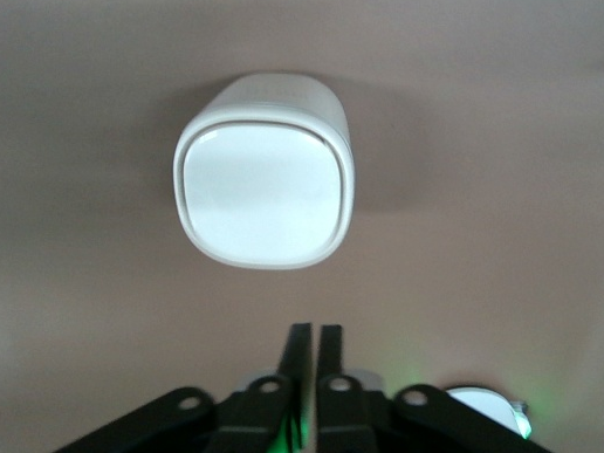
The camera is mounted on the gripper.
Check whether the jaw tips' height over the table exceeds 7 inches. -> yes
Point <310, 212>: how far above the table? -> 5.5 inches
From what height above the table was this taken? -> 16.7 inches
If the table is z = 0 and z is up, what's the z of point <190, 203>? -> 5.5 inches
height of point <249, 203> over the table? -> 5.5 inches
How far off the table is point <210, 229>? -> 5.6 inches
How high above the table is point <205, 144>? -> 5.4 inches
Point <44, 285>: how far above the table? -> 0.0 inches
